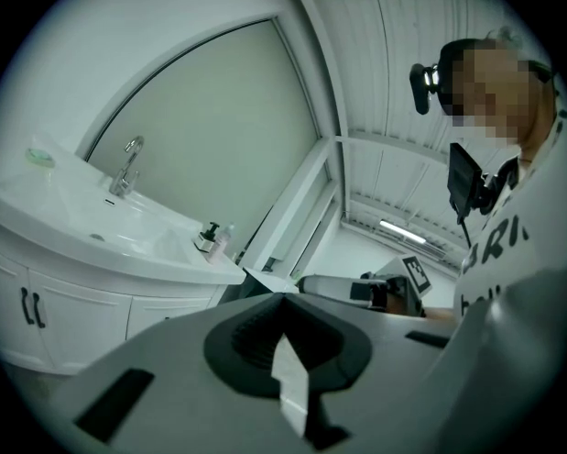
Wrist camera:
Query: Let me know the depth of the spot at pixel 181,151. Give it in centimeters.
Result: 68.1cm
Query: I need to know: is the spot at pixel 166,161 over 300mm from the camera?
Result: yes
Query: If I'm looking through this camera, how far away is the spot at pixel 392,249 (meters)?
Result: 3.327m
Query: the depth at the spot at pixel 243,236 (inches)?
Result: 56.0in
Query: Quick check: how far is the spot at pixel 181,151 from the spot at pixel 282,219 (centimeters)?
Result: 111.8cm
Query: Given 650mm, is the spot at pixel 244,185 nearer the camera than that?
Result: no
